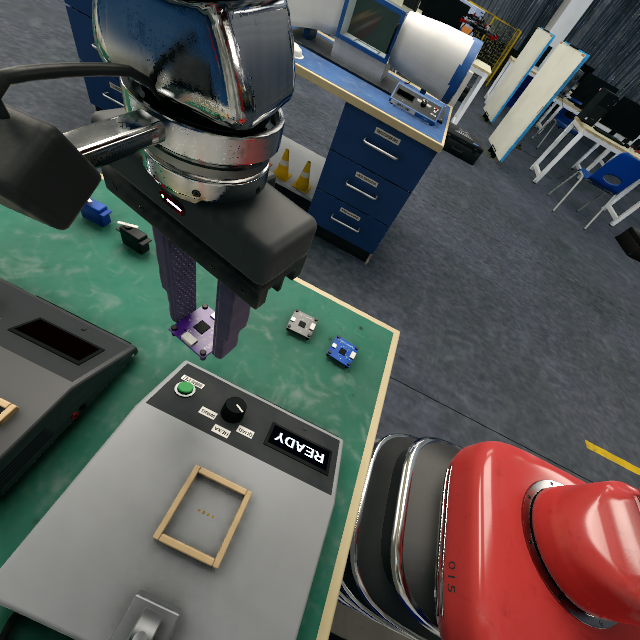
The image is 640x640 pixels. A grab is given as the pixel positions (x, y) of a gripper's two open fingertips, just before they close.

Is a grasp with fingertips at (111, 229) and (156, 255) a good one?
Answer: Yes

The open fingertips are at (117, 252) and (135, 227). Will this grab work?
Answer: Yes

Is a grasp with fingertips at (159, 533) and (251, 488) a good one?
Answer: No

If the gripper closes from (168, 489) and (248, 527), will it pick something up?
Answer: Yes

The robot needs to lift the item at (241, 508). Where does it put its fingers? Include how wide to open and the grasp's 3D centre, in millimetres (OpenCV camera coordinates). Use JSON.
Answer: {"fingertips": [[163, 500], [248, 525]], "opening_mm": 86, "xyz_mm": [-112, 191, 292]}

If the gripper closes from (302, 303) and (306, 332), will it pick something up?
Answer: No

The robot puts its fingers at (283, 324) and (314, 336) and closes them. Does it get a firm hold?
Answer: Yes

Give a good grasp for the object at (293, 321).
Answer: [[284, 315], [318, 332]]

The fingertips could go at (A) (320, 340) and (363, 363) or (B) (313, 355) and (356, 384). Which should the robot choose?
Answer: A

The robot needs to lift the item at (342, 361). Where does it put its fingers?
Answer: [[325, 341], [358, 361]]

